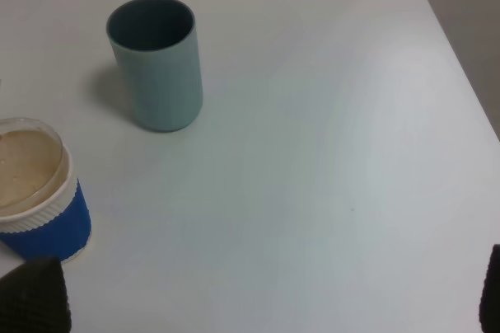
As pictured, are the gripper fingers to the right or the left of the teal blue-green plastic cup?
right
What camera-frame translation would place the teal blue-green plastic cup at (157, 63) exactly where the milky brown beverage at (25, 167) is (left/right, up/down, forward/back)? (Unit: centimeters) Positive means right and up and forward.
(-7.5, -8.0, -5.2)
